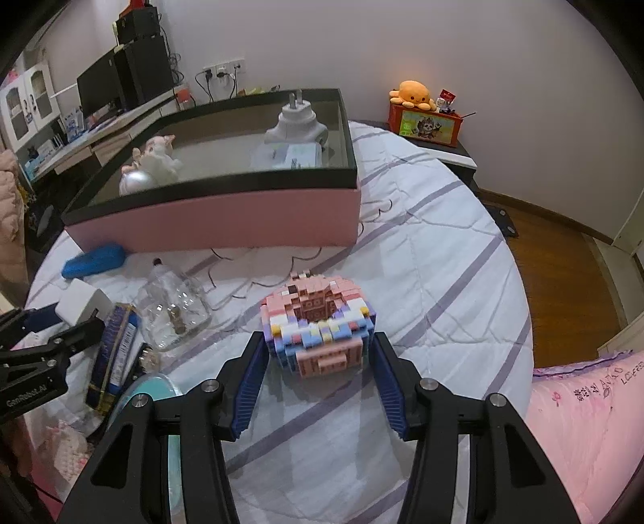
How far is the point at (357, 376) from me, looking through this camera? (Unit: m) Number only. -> 0.095
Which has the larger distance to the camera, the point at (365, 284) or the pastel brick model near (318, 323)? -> point at (365, 284)
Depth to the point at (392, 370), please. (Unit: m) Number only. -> 0.079
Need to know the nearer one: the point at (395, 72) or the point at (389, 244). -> point at (389, 244)
